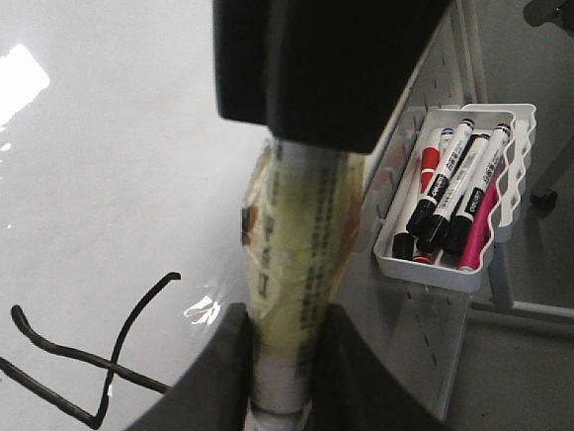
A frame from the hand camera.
Query: Guess how far the small white tray located at (x=463, y=271) is from the lens.
Result: 38.4 cm
Query: Guess how far the surface at (x=3, y=91) is from the lens.
Result: 19.8 cm
Query: Guess how far the surface at (x=293, y=236) is from the lens.
Result: 8.8 cm
Query: Guess how far the surface at (x=4, y=52) is from the lens.
Result: 20.4 cm
Query: Guess how far the surface at (x=142, y=385) is from the lens.
Result: 18.2 cm
Query: Guess how far the surface at (x=200, y=104) is from the lens.
Result: 23.6 cm
Query: Say which is nearer to the lens: the surface at (x=98, y=47) or the surface at (x=281, y=418).
Result: the surface at (x=281, y=418)
Query: Estimate the distance that separates the surface at (x=142, y=385) and the small white tray located at (x=463, y=271).
Result: 27.9 cm
